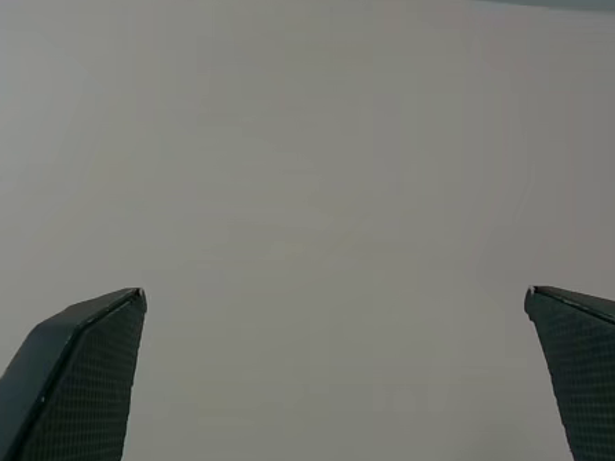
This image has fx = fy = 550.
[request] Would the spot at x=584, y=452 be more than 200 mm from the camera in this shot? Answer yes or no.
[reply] No.
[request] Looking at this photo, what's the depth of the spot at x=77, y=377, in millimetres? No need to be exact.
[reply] 68
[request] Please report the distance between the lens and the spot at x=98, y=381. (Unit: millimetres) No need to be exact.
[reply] 76
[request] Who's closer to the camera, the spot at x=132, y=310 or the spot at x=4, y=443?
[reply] spot at x=4, y=443
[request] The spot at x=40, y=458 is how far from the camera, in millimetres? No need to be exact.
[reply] 58
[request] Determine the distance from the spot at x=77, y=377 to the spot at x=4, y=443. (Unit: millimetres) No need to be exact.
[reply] 14
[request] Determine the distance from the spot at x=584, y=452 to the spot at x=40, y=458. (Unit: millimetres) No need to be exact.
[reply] 78
